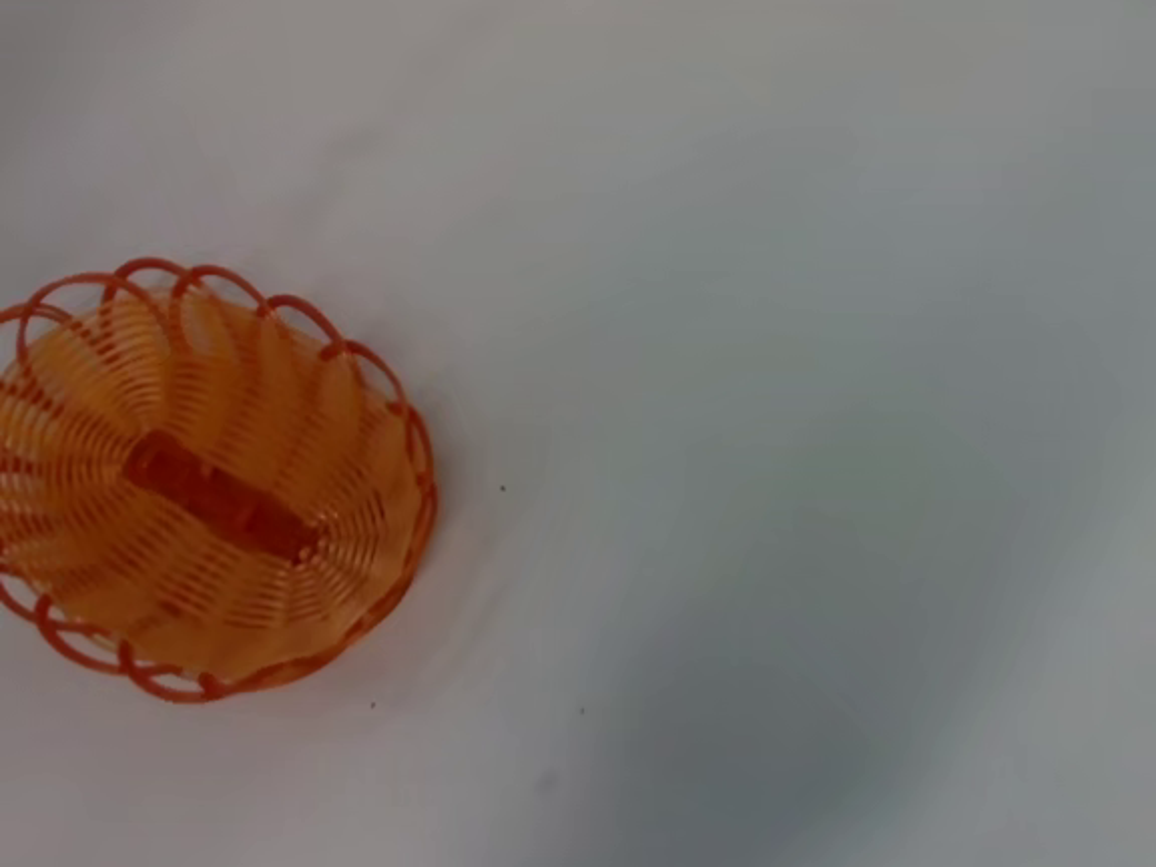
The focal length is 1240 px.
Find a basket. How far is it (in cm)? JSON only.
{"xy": [221, 482], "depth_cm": 41.4}
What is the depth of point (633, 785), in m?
0.401
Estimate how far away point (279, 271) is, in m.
0.453
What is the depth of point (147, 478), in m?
0.411
